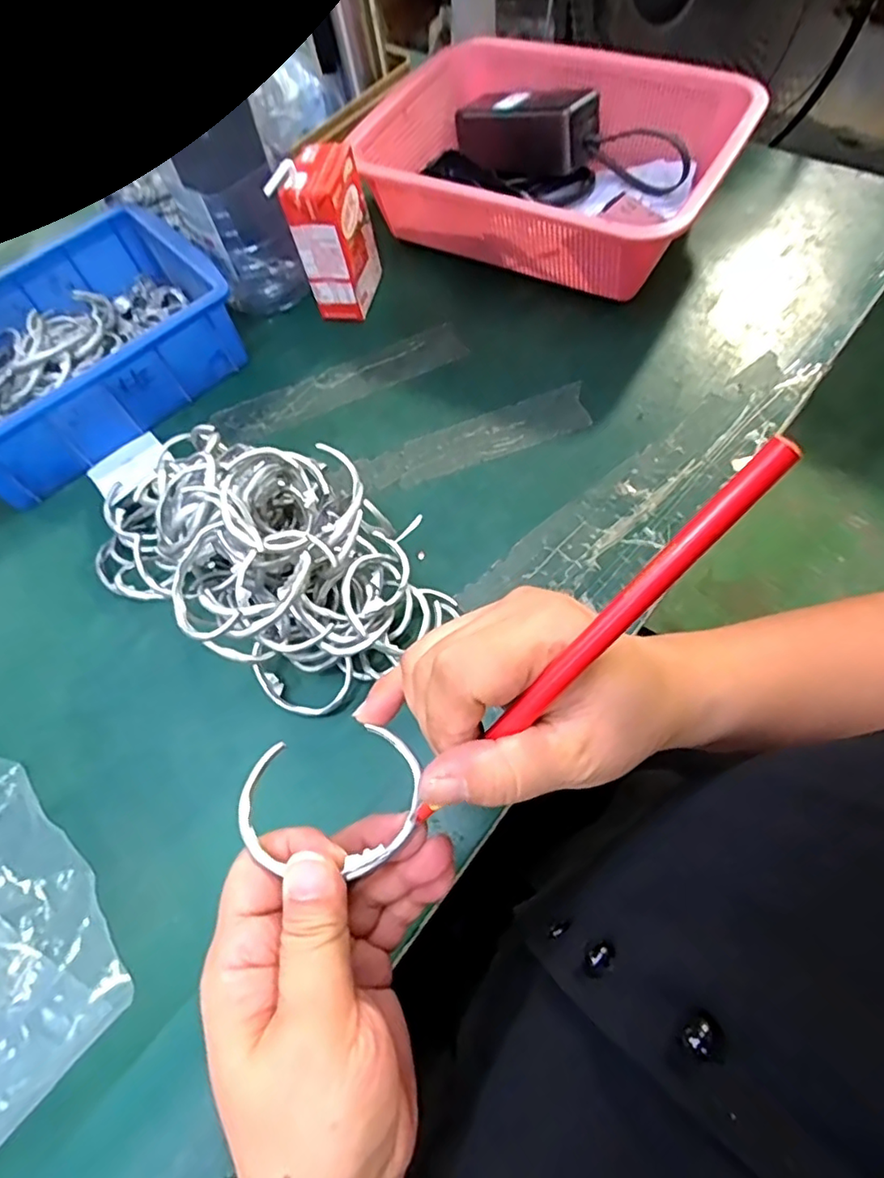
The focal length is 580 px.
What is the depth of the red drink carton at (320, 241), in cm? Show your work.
Edges: (305, 145), (358, 322)
Physical span ~ 15.0 cm
Apparent span = sqrt((358 - 305)**2 + (322 - 145)**2) = 185 px
Depth = focal length * physical span / apparent span = 580 * 15.0 / 185 = 47.0 cm
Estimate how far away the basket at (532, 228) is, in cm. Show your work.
Edges: (377, 103), (710, 196)
Physical span ~ 29.8 cm
Apparent span = sqrt((710 - 377)**2 + (196 - 103)**2) = 346 px
Depth = focal length * physical span / apparent span = 580 * 29.8 / 346 = 50.0 cm
